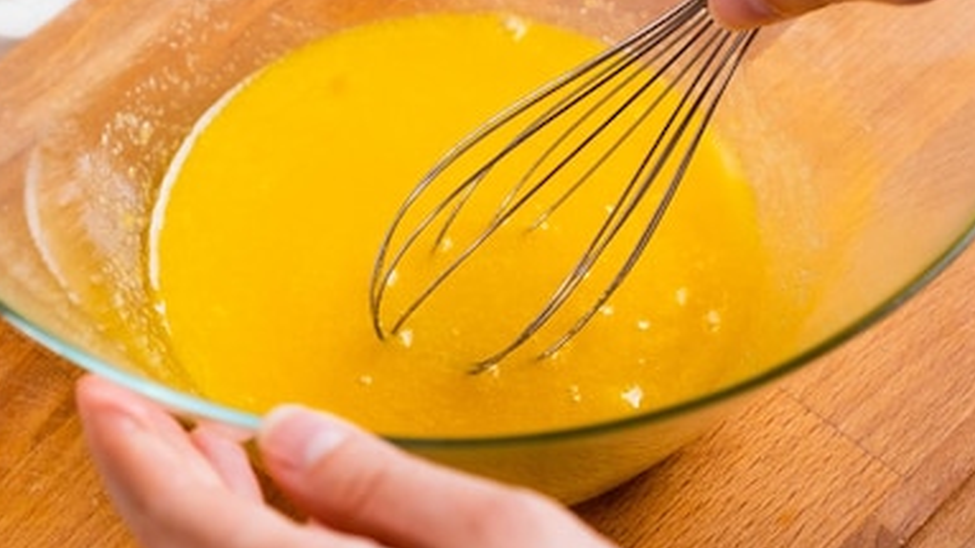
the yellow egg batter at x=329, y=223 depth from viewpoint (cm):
69.4
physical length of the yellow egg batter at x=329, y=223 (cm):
14.2
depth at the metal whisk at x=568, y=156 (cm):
66.7
